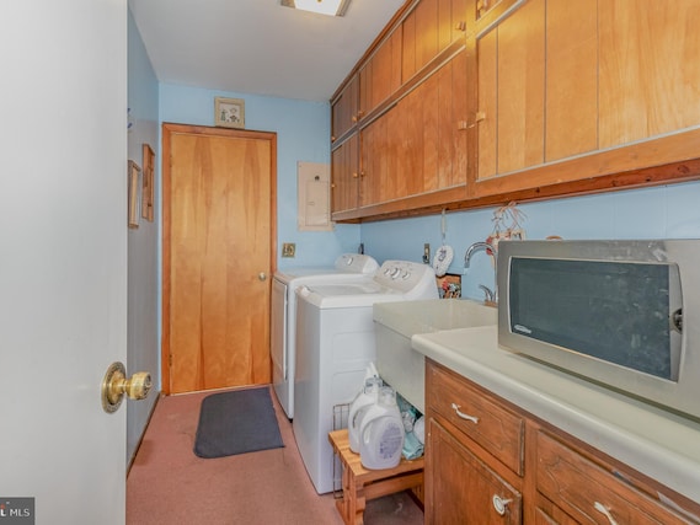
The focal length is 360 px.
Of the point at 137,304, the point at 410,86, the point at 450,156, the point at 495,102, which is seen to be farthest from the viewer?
the point at 137,304

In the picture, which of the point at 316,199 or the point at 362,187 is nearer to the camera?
the point at 362,187

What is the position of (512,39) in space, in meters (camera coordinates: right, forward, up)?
(0.52, 1.16, 0.72)

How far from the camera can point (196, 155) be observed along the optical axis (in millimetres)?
2874

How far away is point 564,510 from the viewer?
70 cm

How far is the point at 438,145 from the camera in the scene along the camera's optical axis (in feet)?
5.14

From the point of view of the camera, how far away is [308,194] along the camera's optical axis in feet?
10.4

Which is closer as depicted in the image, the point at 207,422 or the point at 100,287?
the point at 100,287

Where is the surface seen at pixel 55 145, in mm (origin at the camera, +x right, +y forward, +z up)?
(-378, 451, 150)

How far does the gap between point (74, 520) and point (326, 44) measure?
246 cm

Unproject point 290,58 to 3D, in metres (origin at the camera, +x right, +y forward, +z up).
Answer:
(-0.40, 2.40, 1.38)

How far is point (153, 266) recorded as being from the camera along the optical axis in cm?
263

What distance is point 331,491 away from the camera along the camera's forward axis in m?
1.76

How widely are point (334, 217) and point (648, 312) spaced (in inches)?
99.9

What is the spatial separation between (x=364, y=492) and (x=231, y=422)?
131cm

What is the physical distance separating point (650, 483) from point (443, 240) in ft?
5.17

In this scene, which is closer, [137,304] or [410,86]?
[410,86]

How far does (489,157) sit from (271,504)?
181 cm

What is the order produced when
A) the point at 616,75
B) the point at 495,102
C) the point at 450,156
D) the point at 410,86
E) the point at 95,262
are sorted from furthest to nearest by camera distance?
the point at 410,86, the point at 450,156, the point at 495,102, the point at 616,75, the point at 95,262

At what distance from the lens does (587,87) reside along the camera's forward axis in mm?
932

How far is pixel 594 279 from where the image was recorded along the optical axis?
78 cm

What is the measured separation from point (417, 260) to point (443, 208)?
0.43 meters

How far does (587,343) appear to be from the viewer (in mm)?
778
